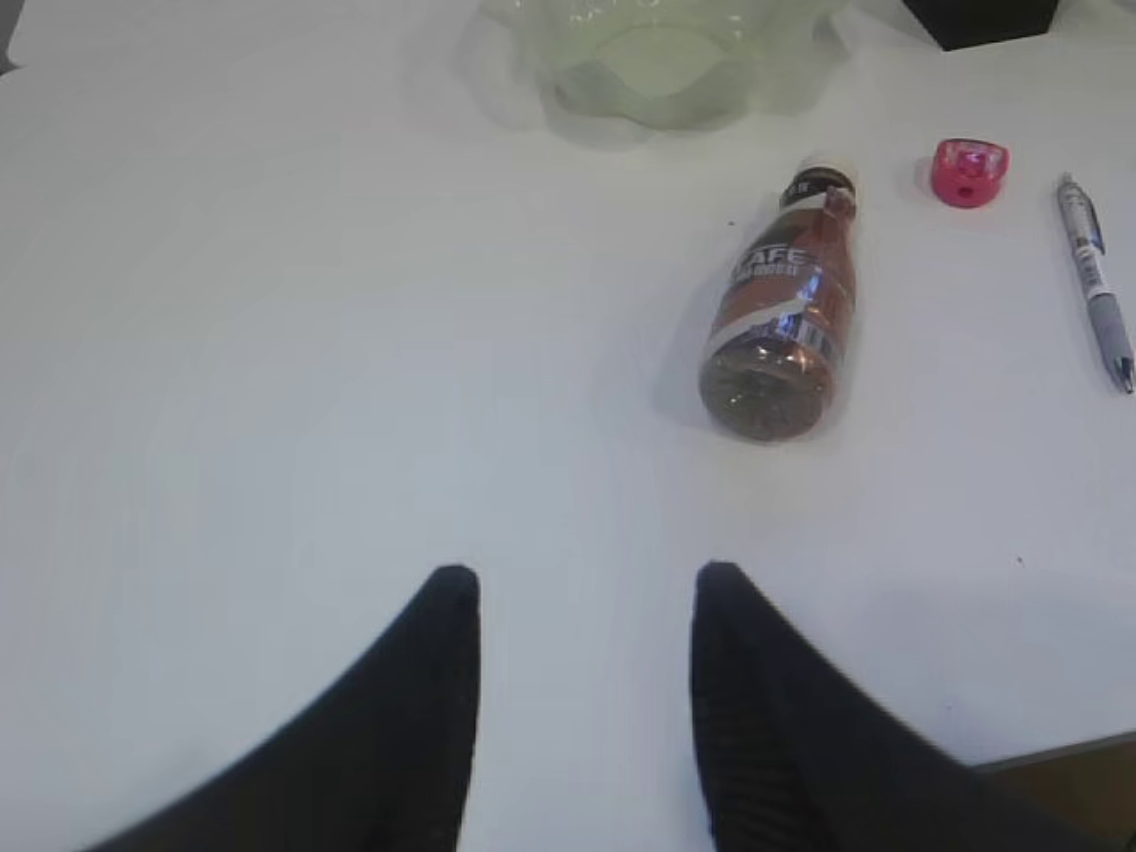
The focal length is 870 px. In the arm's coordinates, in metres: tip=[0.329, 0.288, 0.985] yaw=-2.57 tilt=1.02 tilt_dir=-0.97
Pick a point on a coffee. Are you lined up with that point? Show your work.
Coffee: at (781, 320)
Where the gripper would land if it went straight down: below the image
Offset right in the image ≈ 0.077 m
Offset up in the image ≈ 0.200 m
Image right, in the arm's axes = (cos(yaw), sin(yaw)) = (cos(-2.57), sin(-2.57)) = (-0.841, -0.541)
Image up, in the arm's axes = (-sin(yaw), cos(yaw)) = (0.541, -0.841)
Move = offset right × image right + offset up × image up = 0.077 × (-0.841, -0.541) + 0.200 × (0.541, -0.841) = (0.043, -0.210) m
Goal = tip + move = (0.329, 0.288) + (0.043, -0.210) = (0.372, 0.078) m
Distance to move = √(0.043² + (-0.210)²) = 0.214 m
Lined up (within 0.02 m)? 0.214 ≥ 0.02, so no
